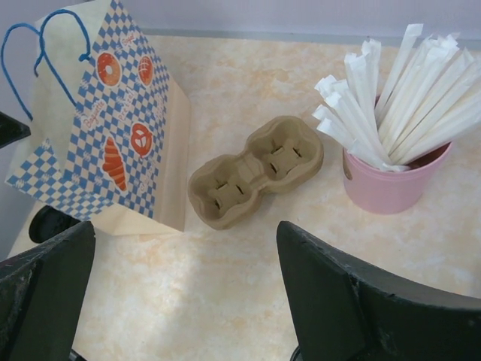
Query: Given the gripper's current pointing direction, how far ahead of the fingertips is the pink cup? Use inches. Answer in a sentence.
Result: Counting only the direction the gripper points, the pink cup is ahead of the jaw tips by 6.5 in.
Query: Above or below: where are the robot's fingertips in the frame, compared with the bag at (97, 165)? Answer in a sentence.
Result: The robot's fingertips appear below the bag at (97, 165) in the frame.
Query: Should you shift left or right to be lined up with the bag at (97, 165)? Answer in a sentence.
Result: The side of the gripper that the bag is on is the left.
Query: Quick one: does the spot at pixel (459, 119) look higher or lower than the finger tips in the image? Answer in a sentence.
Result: In the image, the spot at pixel (459, 119) appears higher than the finger tips.
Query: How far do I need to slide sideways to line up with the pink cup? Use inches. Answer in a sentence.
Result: The left/right gap between the gripper fingers and the pink cup measures 9.3 in to the right.
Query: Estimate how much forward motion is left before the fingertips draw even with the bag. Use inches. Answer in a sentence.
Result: Projected onto the approach axis, the distance from the fingertips to the bag comes to 8.1 in.
